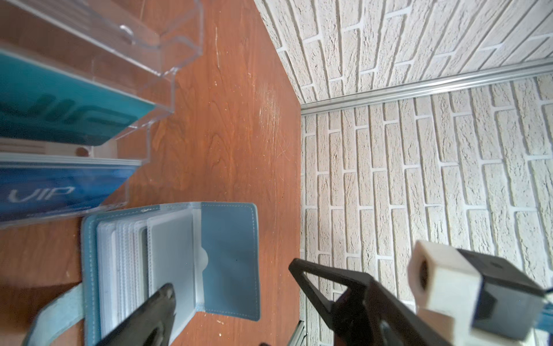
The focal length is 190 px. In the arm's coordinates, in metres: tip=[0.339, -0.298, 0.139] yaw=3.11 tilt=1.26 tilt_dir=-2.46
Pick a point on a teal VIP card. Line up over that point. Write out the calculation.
Teal VIP card: at (54, 107)
Where the gripper would land: (132, 274)
Offset right in the picture ≈ -0.061 m
Offset up in the picture ≈ 0.073 m
Picture right, in the arm's axes = (cos(yaw), sin(yaw)) = (cos(3.11), sin(3.11)) = (-1.000, 0.032)
Picture up, in the arm's axes = (-sin(yaw), cos(yaw)) = (-0.032, -1.000)
Move = offset right × picture right + offset up × picture up = -0.061 × (-1.000, 0.032) + 0.073 × (-0.032, -1.000) = (0.059, -0.075) m
Goal = tip + move = (0.339, -0.298) + (0.059, -0.075) = (0.398, -0.373) m
Length of the move = √(0.059² + (-0.075)²) = 0.095 m
Already lined up (within 0.02 m)? 0.095 ≥ 0.02, so no
